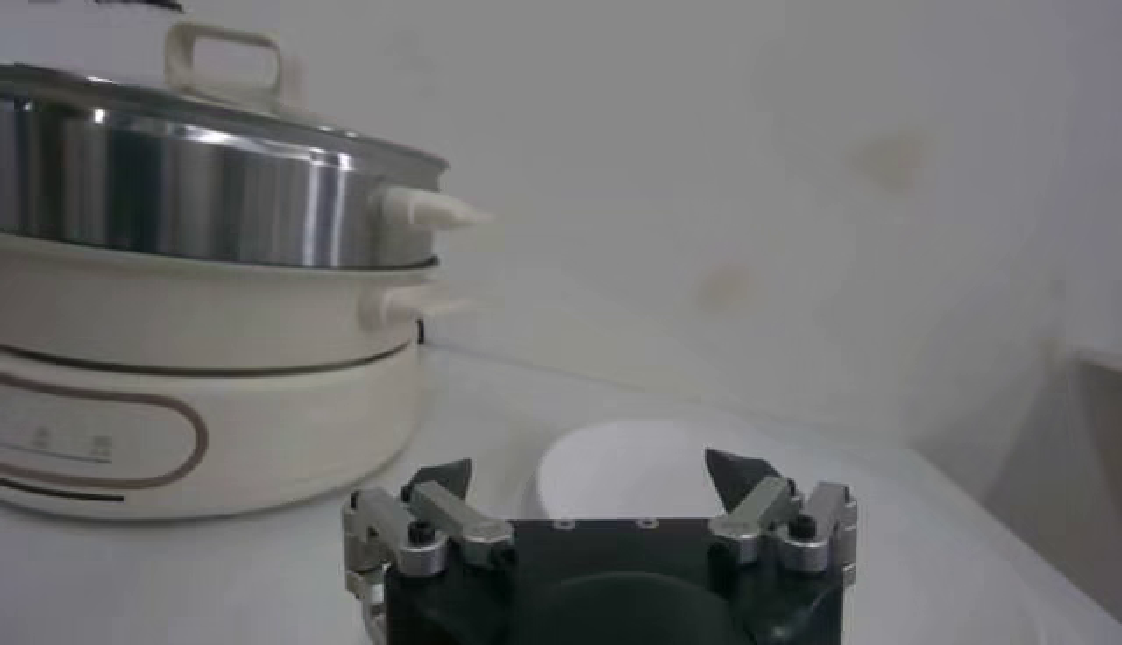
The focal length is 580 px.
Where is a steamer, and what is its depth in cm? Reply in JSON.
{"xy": [193, 193], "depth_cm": 27.3}
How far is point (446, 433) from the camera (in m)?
0.501
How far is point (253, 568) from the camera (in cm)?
29.9
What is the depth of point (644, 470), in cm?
47.6
